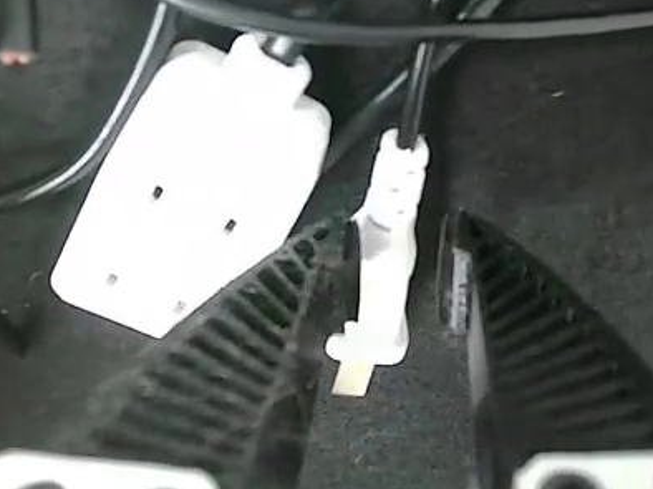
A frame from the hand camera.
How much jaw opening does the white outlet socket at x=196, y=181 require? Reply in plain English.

That'd be about 2.9cm.

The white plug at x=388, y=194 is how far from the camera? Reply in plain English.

Roughly 11.8cm.

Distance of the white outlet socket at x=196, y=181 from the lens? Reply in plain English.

11.5cm, roughly.

